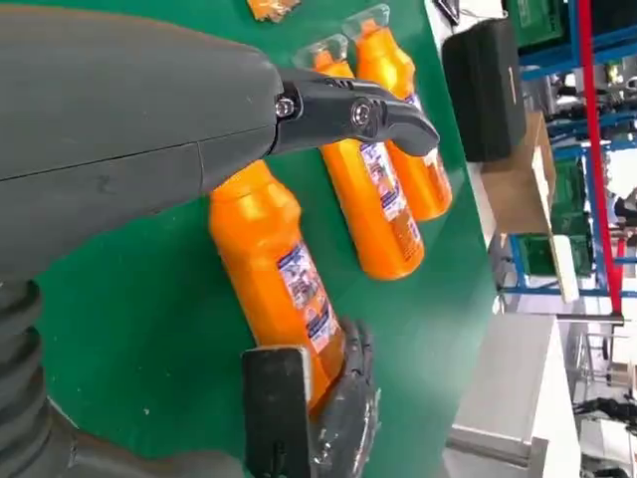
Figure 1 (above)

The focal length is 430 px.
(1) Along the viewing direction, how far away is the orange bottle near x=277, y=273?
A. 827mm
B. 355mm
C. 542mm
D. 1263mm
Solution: B
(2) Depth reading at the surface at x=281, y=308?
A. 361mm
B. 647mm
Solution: A
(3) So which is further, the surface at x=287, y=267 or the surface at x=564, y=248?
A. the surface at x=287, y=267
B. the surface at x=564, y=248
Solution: B
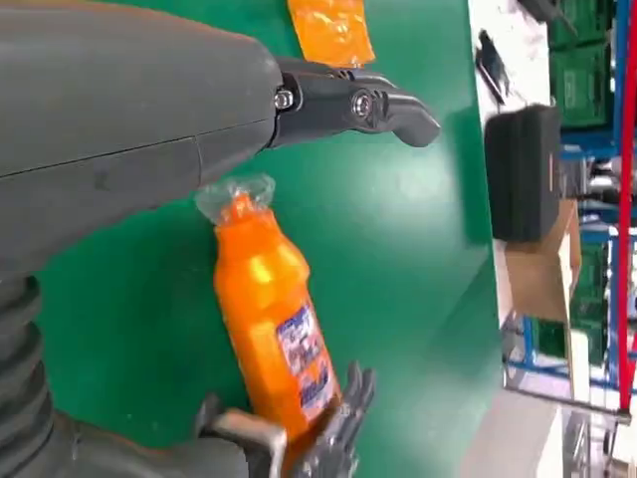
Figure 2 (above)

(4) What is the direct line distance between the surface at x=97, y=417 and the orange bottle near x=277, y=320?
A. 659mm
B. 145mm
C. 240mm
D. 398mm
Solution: B
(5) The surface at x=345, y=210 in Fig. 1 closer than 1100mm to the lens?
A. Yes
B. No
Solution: A
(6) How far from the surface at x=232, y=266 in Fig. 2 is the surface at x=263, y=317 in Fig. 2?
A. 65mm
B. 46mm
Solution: B
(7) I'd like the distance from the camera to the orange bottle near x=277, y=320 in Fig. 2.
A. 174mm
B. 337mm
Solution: B
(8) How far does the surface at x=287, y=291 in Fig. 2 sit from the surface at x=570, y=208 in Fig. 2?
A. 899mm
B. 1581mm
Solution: A
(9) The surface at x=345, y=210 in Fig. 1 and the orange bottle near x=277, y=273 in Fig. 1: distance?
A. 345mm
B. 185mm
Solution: B
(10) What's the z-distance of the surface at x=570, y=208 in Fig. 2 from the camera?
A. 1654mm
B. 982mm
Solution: B
